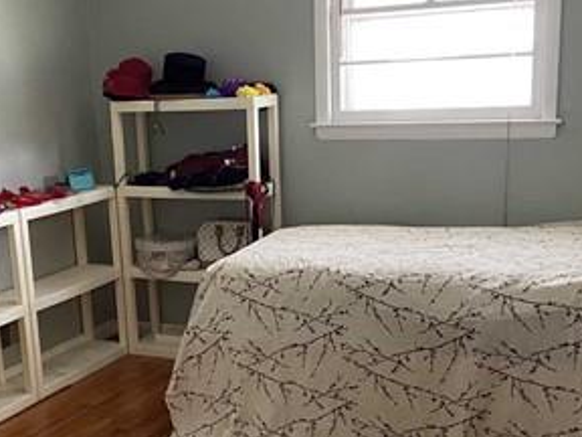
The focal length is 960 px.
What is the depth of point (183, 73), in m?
4.156
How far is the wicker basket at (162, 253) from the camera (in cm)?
428.9
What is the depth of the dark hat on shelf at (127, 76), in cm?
419.5
